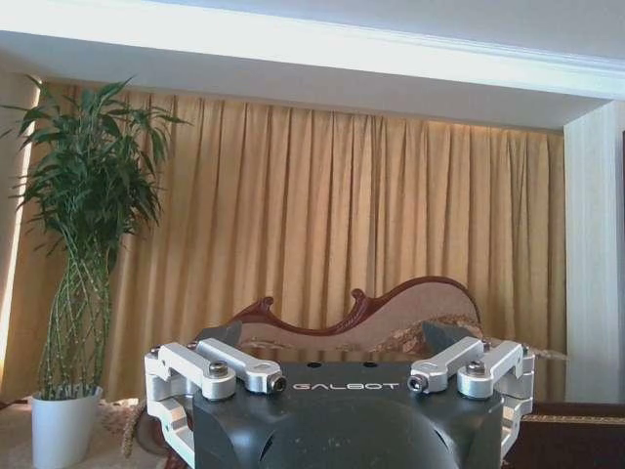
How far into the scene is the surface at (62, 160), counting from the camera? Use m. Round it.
2.1 m
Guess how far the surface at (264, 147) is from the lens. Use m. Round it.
3.0 m
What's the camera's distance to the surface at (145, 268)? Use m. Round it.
2.8 m
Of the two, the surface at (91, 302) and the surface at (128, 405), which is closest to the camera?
the surface at (91, 302)
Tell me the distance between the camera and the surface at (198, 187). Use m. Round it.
2.9 m
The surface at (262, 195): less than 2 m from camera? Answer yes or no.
no
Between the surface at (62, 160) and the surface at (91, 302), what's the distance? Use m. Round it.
0.8 m
